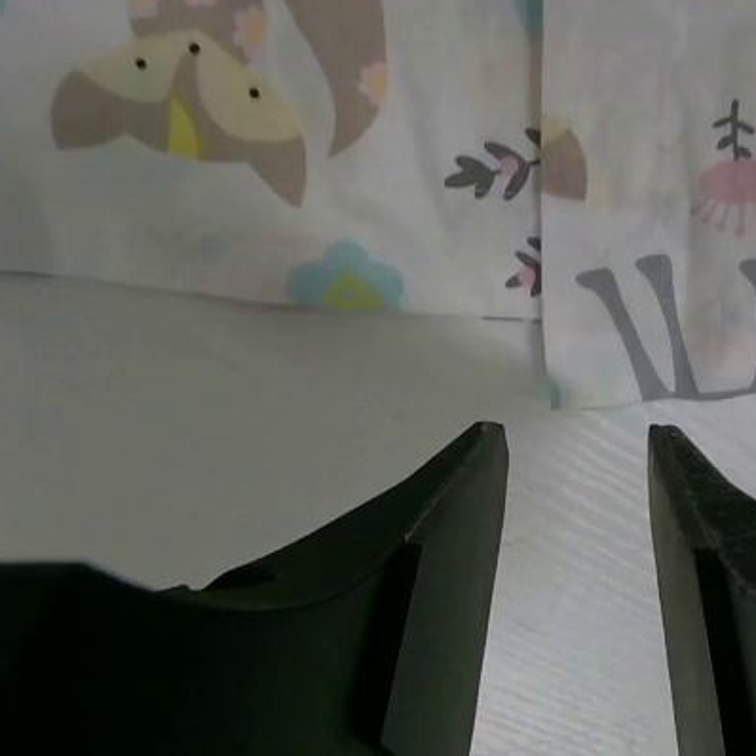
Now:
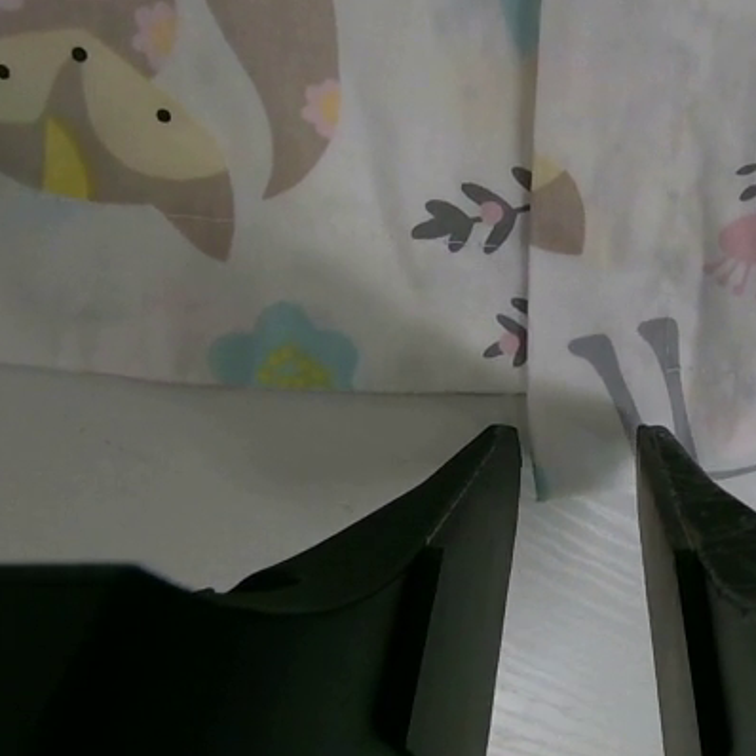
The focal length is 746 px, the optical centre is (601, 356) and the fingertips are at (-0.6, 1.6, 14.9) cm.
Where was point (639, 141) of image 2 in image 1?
[629, 103]
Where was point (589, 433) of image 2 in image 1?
[597, 354]
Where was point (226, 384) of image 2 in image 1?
[300, 305]
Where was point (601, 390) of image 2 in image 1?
[606, 318]
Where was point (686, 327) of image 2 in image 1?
[678, 263]
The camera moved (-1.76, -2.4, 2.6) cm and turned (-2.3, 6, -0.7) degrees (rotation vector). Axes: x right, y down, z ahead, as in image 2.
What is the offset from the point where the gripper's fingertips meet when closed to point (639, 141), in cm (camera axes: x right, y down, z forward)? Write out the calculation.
In image 1: (629, 103)
Lens distortion: small
Without the rotation = (629, 103) rotated by (2.3, -6, 0.7) degrees = (554, 69)
Disparity in x = 554 - 639 = -85 px
Pixels from centre = 554 - 601 = -47 px
Depth = (focal length * move right - pixels from centre * move ahead) / disparity = (746 * (-1.76) - (-47) * 2.6) / (-85) = (-1312.96 - (-122.2)) / (-85) = -1190.76 / (-85) = 14.0 cm
Right of the camera = (x - centre x) * depth / focal length = (639 - 601) * 14.0 / 746 = 0.7 cm
Down from the camera = (y - centre y) * depth / focal length = (141 - 356) * 14.0 / 746 = -4.0 cm
From the fingertips = (right, down, depth) - fingertips = (0.7, -4.0, 14.0) - (-0.6, 1.6, 14.9) = (1.3, -5.6, -0.9) cm
Between the fingers? no
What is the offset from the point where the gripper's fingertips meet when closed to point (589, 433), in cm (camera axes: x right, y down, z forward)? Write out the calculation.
In image 1: (597, 354)
Lens distortion: small
Without the rotation = (597, 354) rotated by (2.3, -6, 0.7) degrees = (519, 323)
Disparity in y = 323 - 433 = -110 px
Pixels from centre = 323 - 356 = -33 px
Depth = (focal length * move down - pixels from centre * move ahead) / disparity = (746 * (-2.4) - (-33) * 2.6) / (-110) = (-1790.4 - (-85.8)) / (-110) = -1704.6 / (-110) = 15.5 cm
Right of the camera = (x - centre x) * depth / focal length = (589 - 601) * 15.5 / 746 = -0.2 cm
Down from the camera = (y - centre y) * depth / focal length = (433 - 356) * 15.5 / 746 = 1.6 cm
From the fingertips = (right, down, depth) - fingertips = (-0.2, 1.6, 15.5) - (-0.6, 1.6, 14.9) = (0.4, 0.0, 0.6) cm
Between the fingers? yes
